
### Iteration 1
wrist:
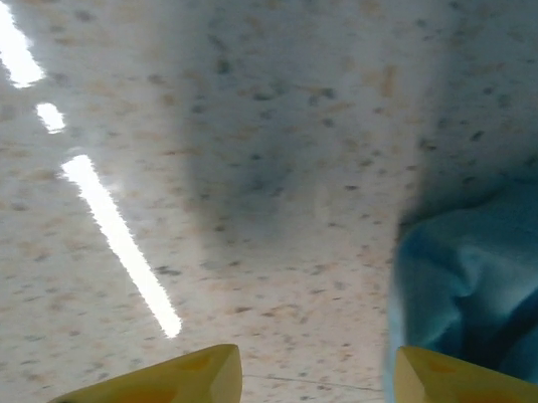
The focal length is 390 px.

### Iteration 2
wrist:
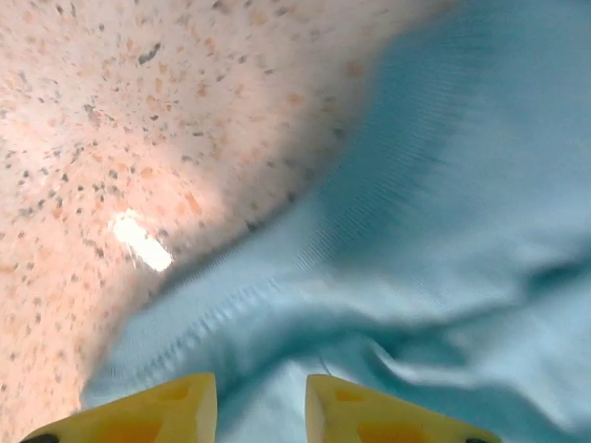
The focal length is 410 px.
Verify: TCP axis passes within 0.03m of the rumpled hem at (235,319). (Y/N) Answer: Y
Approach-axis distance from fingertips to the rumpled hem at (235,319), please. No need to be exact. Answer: roughly 0.05m
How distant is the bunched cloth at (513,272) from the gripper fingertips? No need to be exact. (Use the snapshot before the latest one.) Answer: roughly 0.06m
